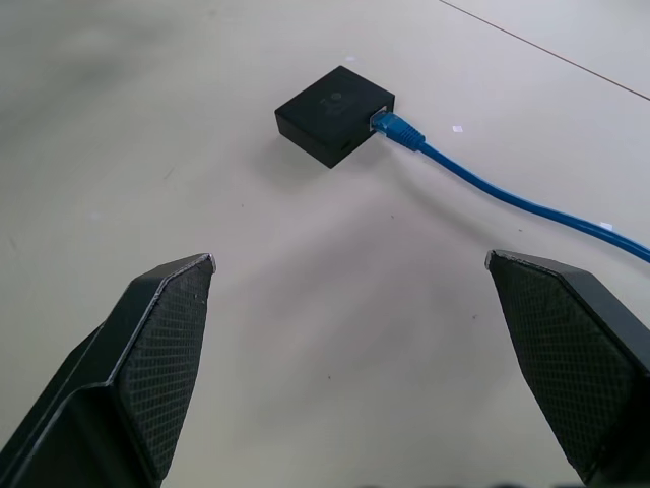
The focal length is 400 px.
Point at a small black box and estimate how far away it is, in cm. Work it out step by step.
Pixel: (326, 119)
Edges: (296, 145), (372, 83)
Apparent span = sqrt((372 - 296)**2 + (145 - 83)**2) = 98 px
Physical span ~ 5.4 cm
Depth = focal length * physical span / apparent span = 400 * 5.4 / 98 = 22.0 cm
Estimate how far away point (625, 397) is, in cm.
5.8
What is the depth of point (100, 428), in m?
0.06
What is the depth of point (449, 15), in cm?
27.1
